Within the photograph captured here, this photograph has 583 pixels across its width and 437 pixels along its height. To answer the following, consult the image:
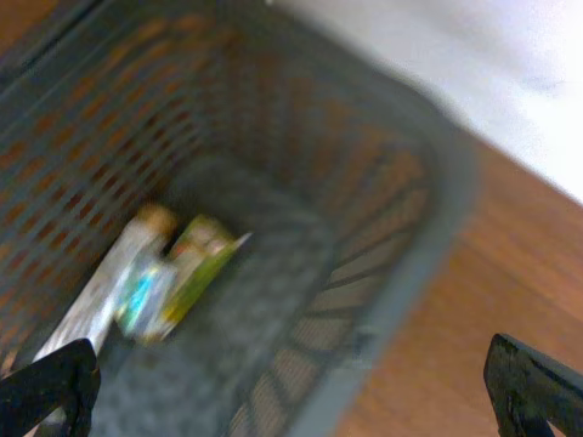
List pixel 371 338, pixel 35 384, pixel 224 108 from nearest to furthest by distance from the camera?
pixel 35 384 < pixel 371 338 < pixel 224 108

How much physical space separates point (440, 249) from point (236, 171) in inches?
13.01

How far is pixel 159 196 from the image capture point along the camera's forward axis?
477 mm

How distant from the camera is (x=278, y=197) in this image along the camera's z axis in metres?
0.50

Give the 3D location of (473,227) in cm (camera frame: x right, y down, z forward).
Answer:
(25.0, 1.3, 53.8)

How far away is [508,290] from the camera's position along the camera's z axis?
514 millimetres

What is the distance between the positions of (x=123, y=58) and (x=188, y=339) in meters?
0.30

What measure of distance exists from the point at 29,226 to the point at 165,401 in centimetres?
23.1

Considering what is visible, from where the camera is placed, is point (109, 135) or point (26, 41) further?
point (109, 135)

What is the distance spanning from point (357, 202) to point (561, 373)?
0.33 metres

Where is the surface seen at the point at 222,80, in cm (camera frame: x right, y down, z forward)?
(-6.7, -13.5, 38.6)

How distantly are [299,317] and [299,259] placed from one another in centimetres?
6.9

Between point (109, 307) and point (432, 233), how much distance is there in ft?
1.12

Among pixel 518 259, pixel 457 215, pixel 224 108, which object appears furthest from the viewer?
pixel 518 259

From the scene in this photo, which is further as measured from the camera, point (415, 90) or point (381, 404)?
point (381, 404)

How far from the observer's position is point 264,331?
453 mm

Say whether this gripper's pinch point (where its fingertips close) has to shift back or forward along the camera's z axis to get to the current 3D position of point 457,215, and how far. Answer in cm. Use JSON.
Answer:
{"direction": "forward", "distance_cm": 14.1}

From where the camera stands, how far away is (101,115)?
335 mm

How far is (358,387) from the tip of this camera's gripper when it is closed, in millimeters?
137

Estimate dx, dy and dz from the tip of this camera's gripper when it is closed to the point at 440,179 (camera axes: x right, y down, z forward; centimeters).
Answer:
(9.4, -5.9, 15.2)

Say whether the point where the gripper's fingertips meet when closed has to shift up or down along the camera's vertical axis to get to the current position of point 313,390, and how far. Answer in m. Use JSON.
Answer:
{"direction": "down", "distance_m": 0.060}

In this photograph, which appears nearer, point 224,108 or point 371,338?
point 371,338

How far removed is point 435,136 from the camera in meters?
0.25

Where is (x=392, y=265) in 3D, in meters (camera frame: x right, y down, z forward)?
(0.061, 0.028, 0.237)

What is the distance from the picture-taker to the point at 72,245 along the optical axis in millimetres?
400

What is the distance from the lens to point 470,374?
48.1cm

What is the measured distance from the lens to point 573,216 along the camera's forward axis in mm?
548
